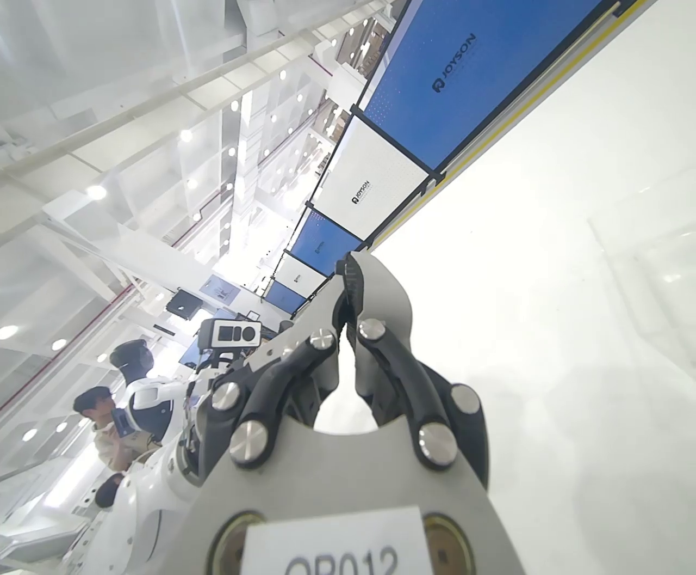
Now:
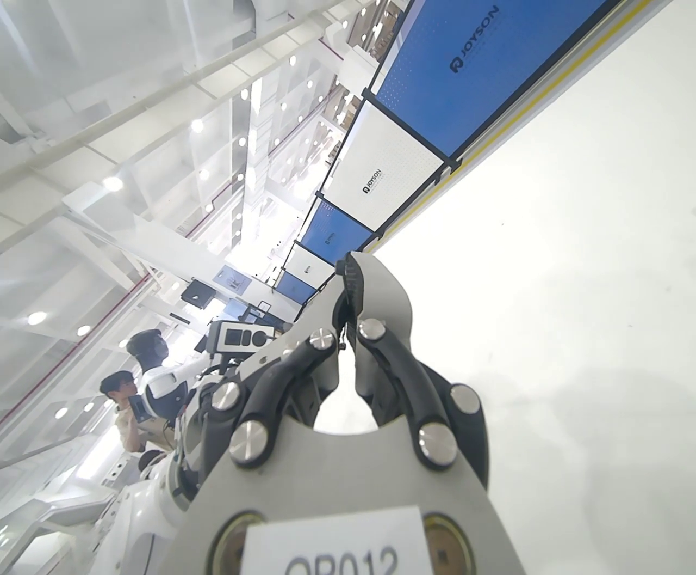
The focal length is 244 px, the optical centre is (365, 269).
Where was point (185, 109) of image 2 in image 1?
[174, 119]
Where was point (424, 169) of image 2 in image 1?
[411, 180]
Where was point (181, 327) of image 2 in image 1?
[164, 339]
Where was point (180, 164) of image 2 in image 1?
[167, 173]
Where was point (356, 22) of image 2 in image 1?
[345, 40]
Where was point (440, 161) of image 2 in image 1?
[425, 174]
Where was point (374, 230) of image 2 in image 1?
[363, 239]
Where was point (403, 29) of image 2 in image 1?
[390, 49]
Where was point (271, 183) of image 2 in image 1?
[261, 192]
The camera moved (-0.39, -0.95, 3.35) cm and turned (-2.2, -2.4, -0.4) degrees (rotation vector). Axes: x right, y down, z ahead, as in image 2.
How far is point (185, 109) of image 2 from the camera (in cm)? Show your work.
In image 1: (174, 119)
Lens distortion: small
With the camera's turn undone = (174, 119) rotated by (2.2, 2.4, 0.4) degrees = (187, 109)
Parallax in x = 187 - 185 = 2 px, too small to triangulate
Depth by eye ≈ 306.5 cm
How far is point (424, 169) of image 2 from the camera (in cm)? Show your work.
In image 1: (411, 180)
Lens distortion: small
With the camera's turn undone = (411, 180) rotated by (2.2, 2.4, 0.4) degrees = (423, 169)
Parallax in x = 423 - 424 = -1 px, too small to triangulate
Depth by eye ≈ 214.2 cm
